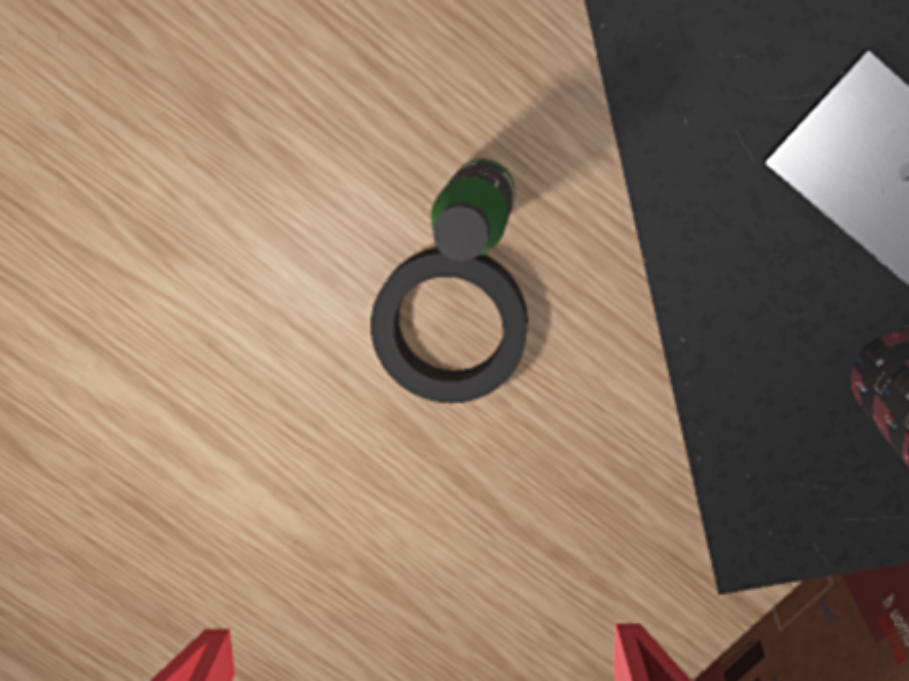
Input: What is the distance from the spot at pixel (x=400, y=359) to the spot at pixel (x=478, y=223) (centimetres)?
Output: 17.6 cm.
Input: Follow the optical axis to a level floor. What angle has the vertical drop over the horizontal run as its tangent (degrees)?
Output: 70°.
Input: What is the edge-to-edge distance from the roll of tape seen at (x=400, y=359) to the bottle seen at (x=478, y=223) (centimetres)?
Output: 1.8 cm.
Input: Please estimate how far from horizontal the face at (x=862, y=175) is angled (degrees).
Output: 0°.
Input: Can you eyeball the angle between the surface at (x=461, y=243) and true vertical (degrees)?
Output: 90°.
